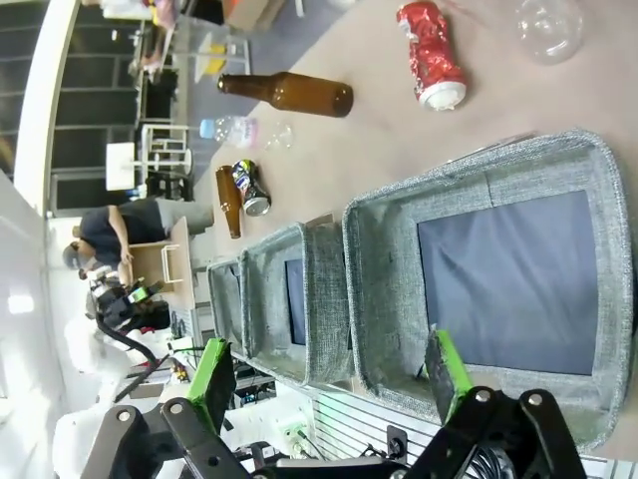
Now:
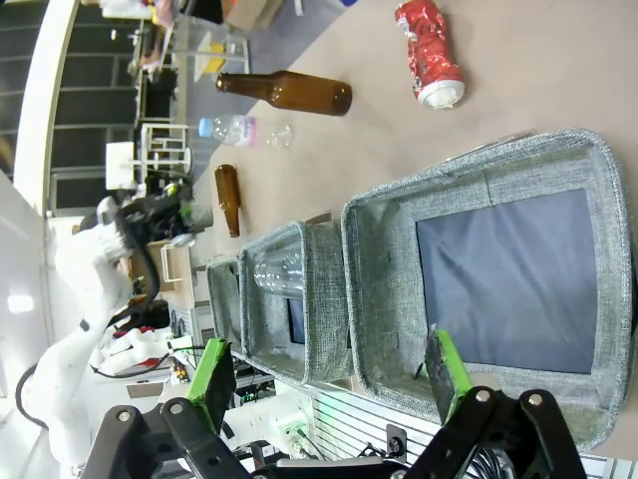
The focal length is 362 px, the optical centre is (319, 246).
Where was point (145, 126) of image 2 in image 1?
[145, 127]
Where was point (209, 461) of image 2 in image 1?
on the gripper
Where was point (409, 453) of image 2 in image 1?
[409, 454]
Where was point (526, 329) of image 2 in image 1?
[527, 331]
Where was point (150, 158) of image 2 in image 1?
[150, 159]
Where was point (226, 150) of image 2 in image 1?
[227, 151]
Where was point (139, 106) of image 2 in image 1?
[139, 107]
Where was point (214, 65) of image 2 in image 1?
[215, 66]
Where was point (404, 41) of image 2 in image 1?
[405, 42]
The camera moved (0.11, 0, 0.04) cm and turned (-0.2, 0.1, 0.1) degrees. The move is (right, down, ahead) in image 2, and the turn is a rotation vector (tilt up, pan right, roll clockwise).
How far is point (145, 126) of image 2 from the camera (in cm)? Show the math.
In image 1: (145, 127)
Lens distortion: too large to triangulate
Depth by eye: about 462.2 cm
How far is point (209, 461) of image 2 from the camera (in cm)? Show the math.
In image 1: it moves with the camera, so can't triangulate
Depth by eye: about 7.7 cm
